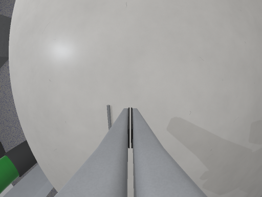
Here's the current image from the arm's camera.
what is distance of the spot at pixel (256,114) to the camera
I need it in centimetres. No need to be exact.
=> 12
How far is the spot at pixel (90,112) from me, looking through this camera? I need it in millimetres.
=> 145
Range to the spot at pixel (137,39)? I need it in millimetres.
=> 124
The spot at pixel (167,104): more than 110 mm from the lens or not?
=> Yes
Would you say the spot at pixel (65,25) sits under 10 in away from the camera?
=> Yes
